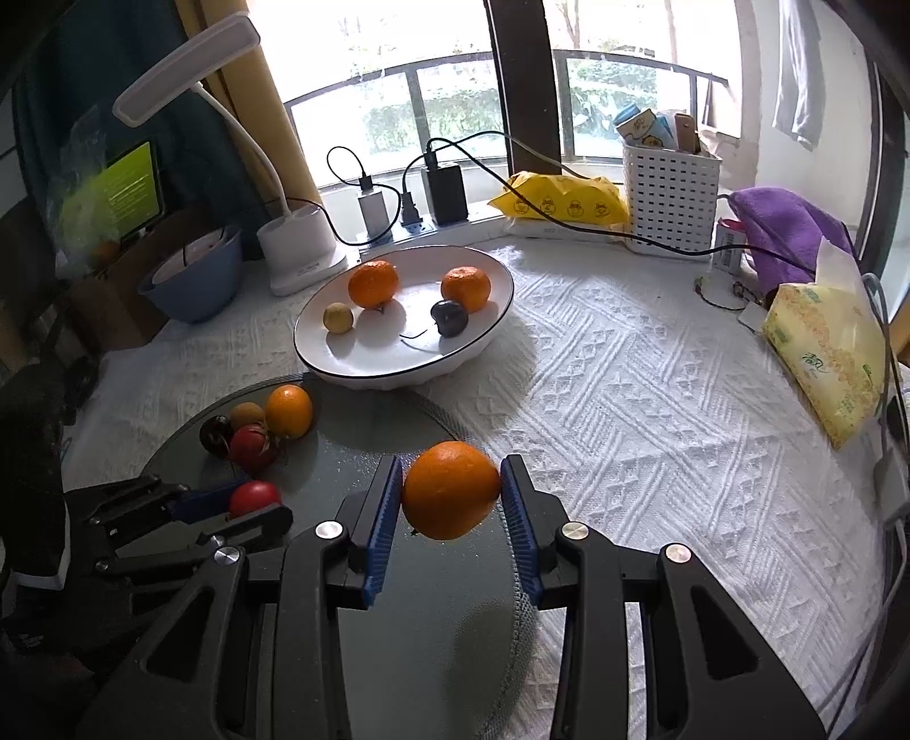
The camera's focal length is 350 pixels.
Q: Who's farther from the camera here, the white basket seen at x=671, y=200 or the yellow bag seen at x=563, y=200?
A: The yellow bag is further away.
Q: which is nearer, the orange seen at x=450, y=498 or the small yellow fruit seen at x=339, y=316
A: The closer one is the orange.
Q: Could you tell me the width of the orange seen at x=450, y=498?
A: The orange seen at x=450, y=498: about 3.6 centimetres.
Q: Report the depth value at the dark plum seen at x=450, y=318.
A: Looks like 24.2 centimetres.
